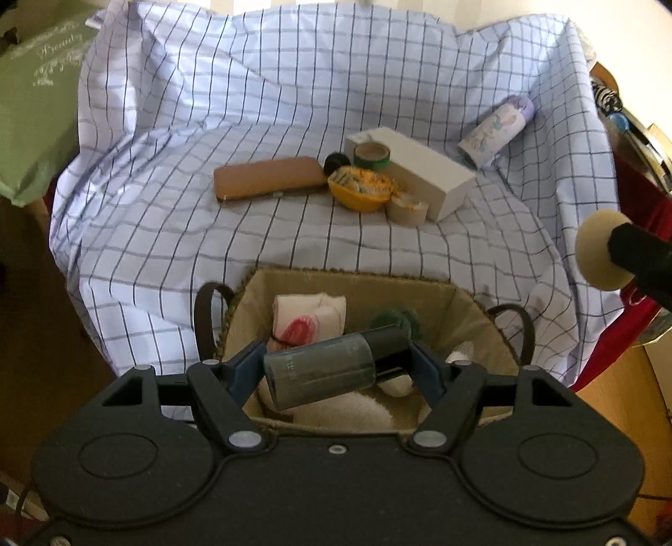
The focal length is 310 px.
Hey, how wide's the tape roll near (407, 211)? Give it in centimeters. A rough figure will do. 5
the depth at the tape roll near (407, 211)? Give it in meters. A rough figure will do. 0.36
